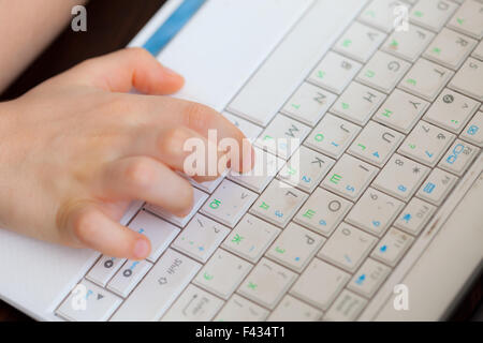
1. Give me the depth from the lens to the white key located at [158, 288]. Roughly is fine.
0.33 m.
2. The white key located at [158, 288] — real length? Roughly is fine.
0.04 m.
